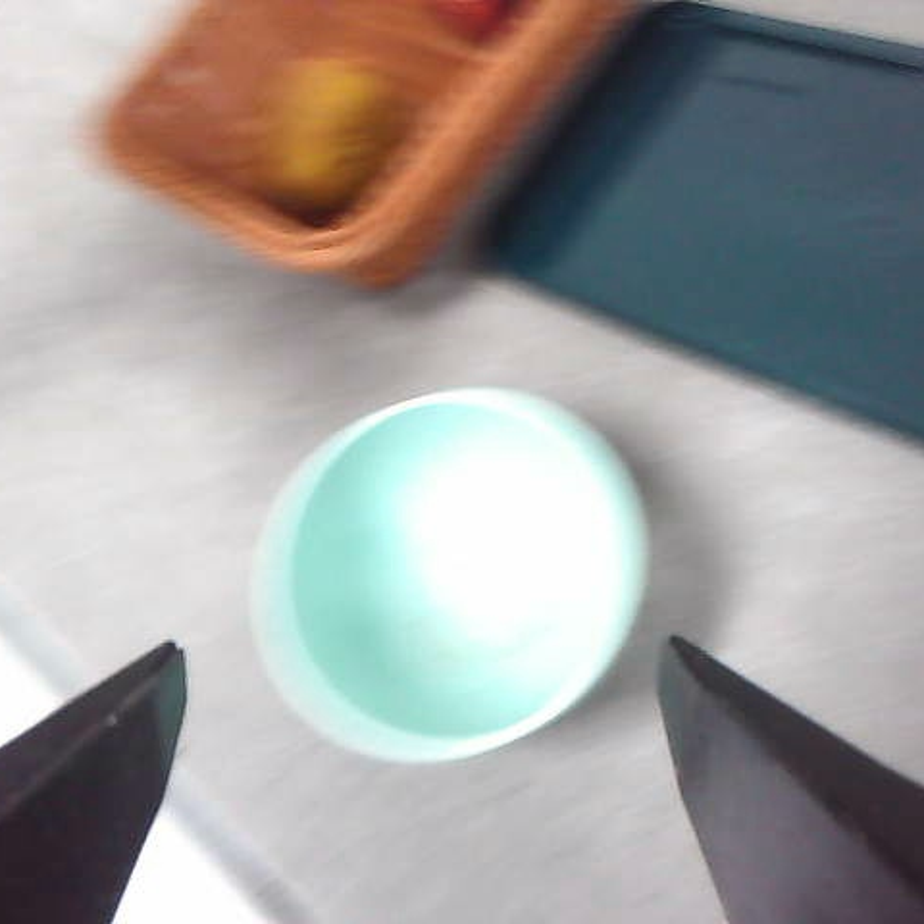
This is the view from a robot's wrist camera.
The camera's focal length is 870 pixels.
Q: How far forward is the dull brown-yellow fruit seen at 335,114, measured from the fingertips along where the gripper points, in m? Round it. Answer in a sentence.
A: The remaining forward travel before the fingers are even with the dull brown-yellow fruit seen at 335,114 is 0.31m.
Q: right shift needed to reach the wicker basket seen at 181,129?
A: No.
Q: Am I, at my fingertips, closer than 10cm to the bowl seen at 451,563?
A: No.
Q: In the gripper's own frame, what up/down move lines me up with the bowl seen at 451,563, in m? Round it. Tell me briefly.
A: You'd move 0.08m down.
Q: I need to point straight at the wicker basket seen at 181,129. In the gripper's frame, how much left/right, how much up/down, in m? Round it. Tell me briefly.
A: Move 0.12m to the left and 0.07m up.
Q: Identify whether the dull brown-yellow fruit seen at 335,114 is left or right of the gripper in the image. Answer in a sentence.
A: In the photo, the dull brown-yellow fruit seen at 335,114 is found to the left of the gripper.
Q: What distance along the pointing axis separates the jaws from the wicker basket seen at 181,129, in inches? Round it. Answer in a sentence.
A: The wicker basket seen at 181,129 lies ahead of the gripper tips, along the gripper axis, by 15in.
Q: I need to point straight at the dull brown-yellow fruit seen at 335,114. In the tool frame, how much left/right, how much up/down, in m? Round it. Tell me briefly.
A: The gripper should go 0.04m to the left and 0.08m up.
